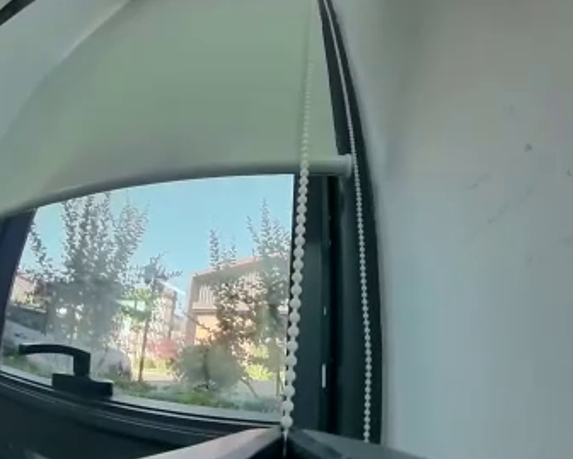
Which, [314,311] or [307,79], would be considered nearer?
[314,311]

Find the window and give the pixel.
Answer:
[150, 335]

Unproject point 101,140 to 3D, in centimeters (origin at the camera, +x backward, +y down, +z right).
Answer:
(-33.5, -14.2, -26.0)

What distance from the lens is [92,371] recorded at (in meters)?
0.285

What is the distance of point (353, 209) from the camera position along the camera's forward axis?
0.857 ft

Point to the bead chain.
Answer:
(295, 284)

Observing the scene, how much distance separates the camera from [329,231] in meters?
0.302

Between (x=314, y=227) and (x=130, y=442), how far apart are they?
332 mm

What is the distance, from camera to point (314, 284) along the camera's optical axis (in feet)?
0.883

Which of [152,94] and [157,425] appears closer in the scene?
[157,425]

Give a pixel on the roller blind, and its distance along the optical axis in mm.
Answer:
(150,94), 377 mm

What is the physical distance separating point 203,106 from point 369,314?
0.328 m

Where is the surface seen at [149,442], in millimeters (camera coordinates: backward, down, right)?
(-196, 222, -156)

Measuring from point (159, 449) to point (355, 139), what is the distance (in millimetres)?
415

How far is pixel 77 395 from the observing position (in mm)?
245

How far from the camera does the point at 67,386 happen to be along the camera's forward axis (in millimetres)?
256

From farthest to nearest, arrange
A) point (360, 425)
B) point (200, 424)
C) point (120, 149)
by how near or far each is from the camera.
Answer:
point (120, 149), point (200, 424), point (360, 425)

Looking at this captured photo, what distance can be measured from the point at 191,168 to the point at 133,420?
0.290 m

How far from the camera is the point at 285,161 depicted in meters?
0.277

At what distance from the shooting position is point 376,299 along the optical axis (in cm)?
21.3
